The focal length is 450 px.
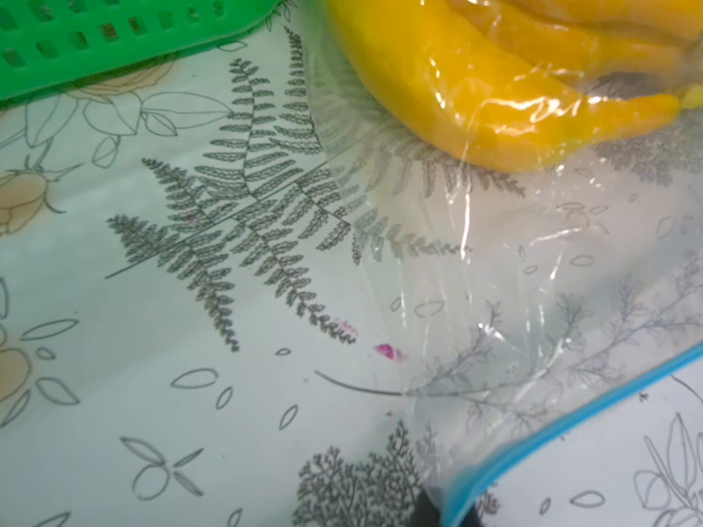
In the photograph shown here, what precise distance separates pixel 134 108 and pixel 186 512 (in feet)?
0.358

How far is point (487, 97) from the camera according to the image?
124mm

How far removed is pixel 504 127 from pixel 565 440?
8.2 centimetres

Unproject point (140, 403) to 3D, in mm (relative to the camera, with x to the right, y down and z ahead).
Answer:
(-47, 30, 117)

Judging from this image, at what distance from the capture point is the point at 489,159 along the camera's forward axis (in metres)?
0.132

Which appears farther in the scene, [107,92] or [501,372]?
[107,92]

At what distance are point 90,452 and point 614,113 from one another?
0.162 m

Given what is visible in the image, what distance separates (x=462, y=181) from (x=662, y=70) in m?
0.078

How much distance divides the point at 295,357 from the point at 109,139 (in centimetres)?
8.4

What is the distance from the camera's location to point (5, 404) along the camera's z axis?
117mm

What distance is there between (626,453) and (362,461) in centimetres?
6.8

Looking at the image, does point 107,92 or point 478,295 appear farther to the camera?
point 107,92

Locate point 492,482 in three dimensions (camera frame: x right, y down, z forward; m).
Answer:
(0.035, 0.049, 0.107)

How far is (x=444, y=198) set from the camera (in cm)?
14.0

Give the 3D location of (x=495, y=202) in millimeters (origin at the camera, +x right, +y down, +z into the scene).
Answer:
(47, -18, 140)

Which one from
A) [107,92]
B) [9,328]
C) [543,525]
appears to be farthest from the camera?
[107,92]

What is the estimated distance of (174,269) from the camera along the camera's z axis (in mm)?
131

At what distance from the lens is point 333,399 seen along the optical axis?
11.6 cm

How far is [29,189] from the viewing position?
0.140 m

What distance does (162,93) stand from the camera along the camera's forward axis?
156mm

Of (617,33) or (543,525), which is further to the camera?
(617,33)

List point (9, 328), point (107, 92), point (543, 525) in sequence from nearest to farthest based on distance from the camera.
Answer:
point (543, 525) → point (9, 328) → point (107, 92)

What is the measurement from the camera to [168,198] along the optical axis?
0.458 feet
